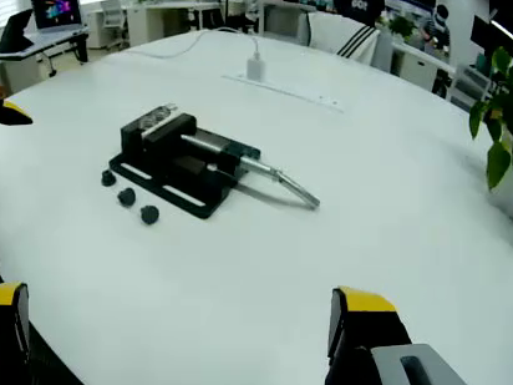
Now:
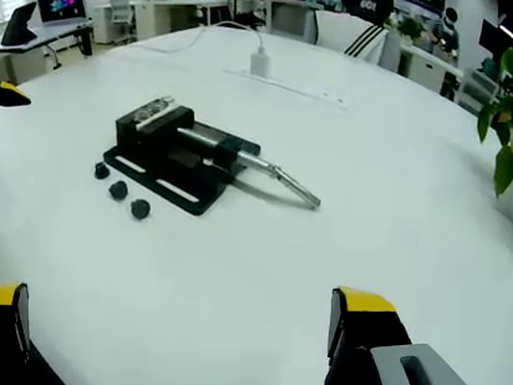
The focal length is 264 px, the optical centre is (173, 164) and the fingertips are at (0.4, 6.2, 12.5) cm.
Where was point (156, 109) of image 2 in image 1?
[160, 116]
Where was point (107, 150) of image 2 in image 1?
[113, 157]
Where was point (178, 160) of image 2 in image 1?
[183, 166]
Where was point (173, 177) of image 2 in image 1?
[179, 183]
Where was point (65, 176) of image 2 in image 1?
[71, 184]
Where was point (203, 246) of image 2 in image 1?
[208, 249]
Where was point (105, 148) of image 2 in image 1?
[111, 156]
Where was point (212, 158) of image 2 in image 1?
[216, 164]
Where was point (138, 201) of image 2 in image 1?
[148, 207]
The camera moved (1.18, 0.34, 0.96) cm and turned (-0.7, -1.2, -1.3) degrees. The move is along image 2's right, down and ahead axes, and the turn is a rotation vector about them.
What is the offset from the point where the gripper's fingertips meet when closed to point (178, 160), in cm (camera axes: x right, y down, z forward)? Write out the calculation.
In image 1: (183, 166)
Lens distortion: small
Without the rotation = (183, 166) rotated by (0.7, 1.2, 1.3) degrees = (189, 163)
Disparity in x = 189 - 178 = 11 px
Pixels from centre = 189 - 173 = 16 px
Depth = (focal length × move right - pixels from centre × move ahead) / disparity = (264 × 1.18 - 16 × 0.96) / 11 = (311.52 - 15.36) / 11 = 296.16 / 11 = 26.9 cm
Right of the camera = (x - centre x) × depth / focal length = (178 - 173) × 26.9 / 264 = 0.5 cm
Down from the camera = (y - centre y) × depth / focal length = (160 - 164) × 26.9 / 264 = -0.4 cm
From the fingertips = (right, down, depth) - fingertips = (0.5, -0.4, 26.9) - (0.4, 6.2, 12.5) = (0.1, -6.6, 14.4) cm
Is that point where the fingertips would close? no
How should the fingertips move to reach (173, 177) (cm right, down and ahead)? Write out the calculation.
In image 1: (179, 183)
Lens distortion: small
Without the rotation = (179, 183) rotated by (0.7, 1.2, 1.3) degrees = (184, 180)
Disparity in x = 184 - 173 = 11 px
Pixels from centre = 184 - 173 = 11 px
Depth = (focal length × move right - pixels from centre × move ahead) / disparity = (264 × 1.18 - 11 × 0.96) / 11 = (311.52 - 10.56) / 11 = 300.96 / 11 = 27.4 cm
Right of the camera = (x - centre x) × depth / focal length = (173 - 173) × 27.4 / 264 = 0.0 cm
Down from the camera = (y - centre y) × depth / focal length = (177 - 164) × 27.4 / 264 = 1.3 cm
From the fingertips = (right, down, depth) - fingertips = (0.0, 1.3, 27.4) - (0.4, 6.2, 12.5) = (-0.4, -4.9, 14.9) cm
Is that point where the fingertips would close? no
